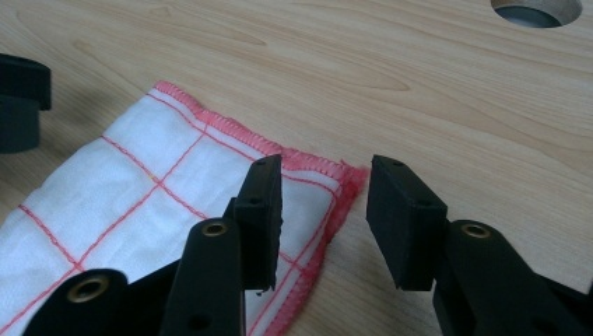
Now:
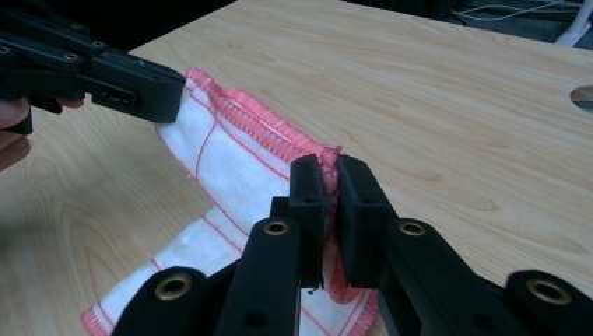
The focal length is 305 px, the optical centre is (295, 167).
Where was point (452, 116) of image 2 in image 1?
[338, 51]
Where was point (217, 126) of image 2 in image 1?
moved
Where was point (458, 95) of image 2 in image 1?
[347, 18]
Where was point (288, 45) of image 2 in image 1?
out of view
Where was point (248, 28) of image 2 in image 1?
out of view
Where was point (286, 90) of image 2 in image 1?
[109, 38]
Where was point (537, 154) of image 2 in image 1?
[450, 95]
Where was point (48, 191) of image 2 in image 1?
out of view
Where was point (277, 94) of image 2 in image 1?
[96, 46]
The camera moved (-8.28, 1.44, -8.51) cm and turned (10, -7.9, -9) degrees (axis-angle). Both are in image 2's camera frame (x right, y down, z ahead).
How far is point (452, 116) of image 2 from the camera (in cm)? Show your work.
Match in image 1: (338, 51)
Lens distortion: small
With the camera's turn undone = (338, 51) rotated by (-10, 7.9, 9) degrees = (392, 117)
Parallax in x = 392 - 452 = -60 px
Pixels from centre = 392 - 295 = 97 px
Depth = (focal length * move right - pixels from centre * move ahead) / parallax = (305 * (-8.28) - 97 * (-8.51)) / (-60) = (-2525.4 - (-825.47)) / (-60) = -1699.93 / (-60) = 28.3 cm
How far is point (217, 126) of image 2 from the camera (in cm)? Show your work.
Match in image 1: it moved, so can't triangulate
Depth ≈ 14.3 cm
